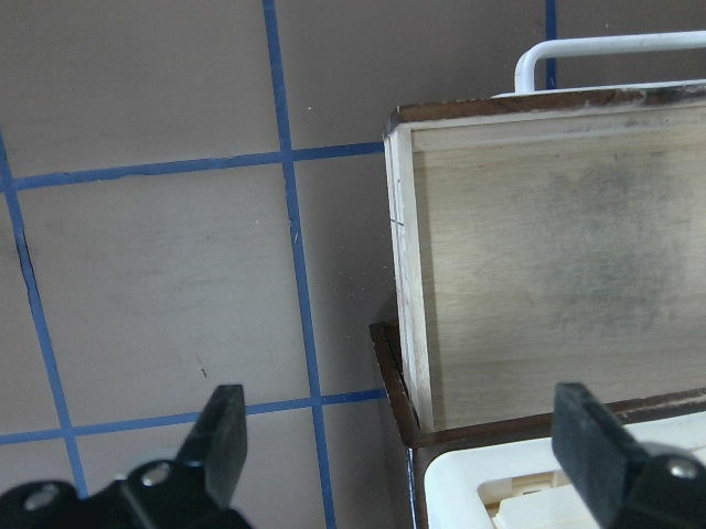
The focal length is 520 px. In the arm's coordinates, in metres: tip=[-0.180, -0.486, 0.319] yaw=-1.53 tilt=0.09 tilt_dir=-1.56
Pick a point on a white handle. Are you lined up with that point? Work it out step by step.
White handle: pixel (687, 39)
Where the gripper would land: (349, 233)
Gap right in the picture: about 0.206 m
Gap up in the picture: about 0.137 m
Picture right, in the arm's axes = (cos(yaw), sin(yaw)) = (cos(-1.53), sin(-1.53)) = (0.041, -0.999)
Picture up, in the arm's axes = (-sin(yaw), cos(yaw)) = (0.999, 0.041)
Move = gap right * picture right + gap up * picture up = 0.206 * (0.041, -0.999) + 0.137 * (0.999, 0.041) = (0.145, -0.200) m
New position = tip + move = (-0.180, -0.486) + (0.145, -0.200) = (-0.035, -0.686) m
Length of the move = sqrt(0.145^2 + (-0.200)^2) = 0.247 m
Lined up (within 0.02 m)? 0.247 >= 0.02, so no
